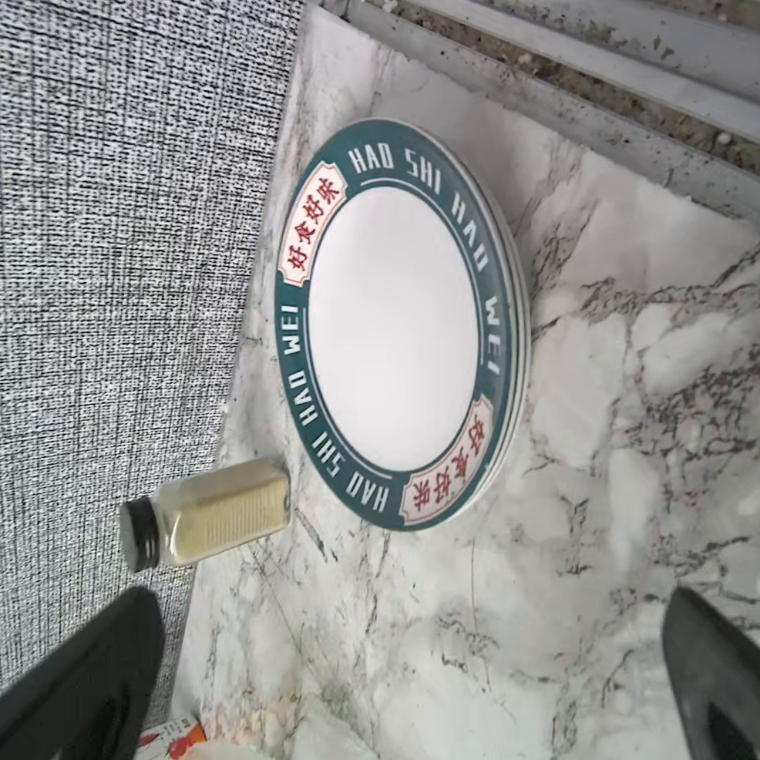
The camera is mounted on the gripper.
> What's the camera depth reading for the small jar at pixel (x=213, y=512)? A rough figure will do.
The small jar at pixel (x=213, y=512) sits 35 cm from the camera.
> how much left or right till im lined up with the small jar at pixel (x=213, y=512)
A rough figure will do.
Relative to the jaws, the side-to-side position of the small jar at pixel (x=213, y=512) is 14 cm to the left.
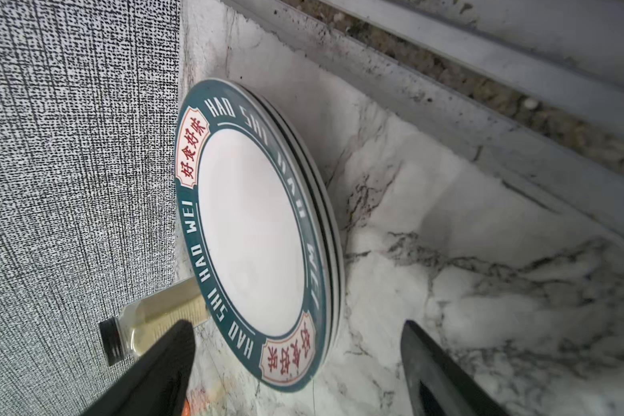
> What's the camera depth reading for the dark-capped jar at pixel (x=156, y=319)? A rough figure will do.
The dark-capped jar at pixel (x=156, y=319) sits 28 cm from the camera.
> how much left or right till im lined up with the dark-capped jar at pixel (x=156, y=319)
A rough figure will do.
Relative to the jaws, the side-to-side position of the dark-capped jar at pixel (x=156, y=319) is 15 cm to the left.
